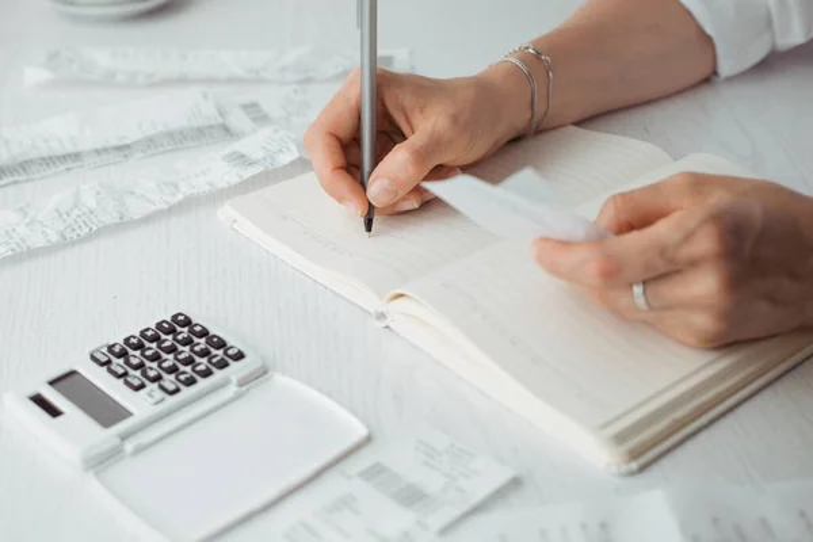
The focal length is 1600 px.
How far off is the silver bracelet @ (534,84) from the black keypad @ (167,357)?
1) 0.131 m
2) 0.265 m
3) 0.187 m
Answer: 2
What's the distance from my viewpoint to the crumpled receipt @ (199,64)?
1) 4.056 m
2) 8.422 m
3) 0.940 m
4) 1.953 m
Answer: 3
Who's closer to the camera, the black keypad @ (167,357) or the silver bracelet @ (534,84)?
1) the silver bracelet
2) the black keypad
Answer: 2
Tell me the distance between the crumpled receipt @ (199,64) and point (541,351).
1) 0.531 m
2) 0.371 m
Answer: 2
Depth reading at point (541,351)?
1) 0.463 m
2) 0.329 m
3) 0.652 m
4) 0.918 m
Answer: 3
Between point (351,367) and point (436,233), what's the distance?
1) 0.363 m
2) 0.094 m
3) 0.184 m
4) 0.047 m
Answer: 2
Is point (436,233) at less than 0.4 m from the camera?
1) No
2) Yes
Answer: 1
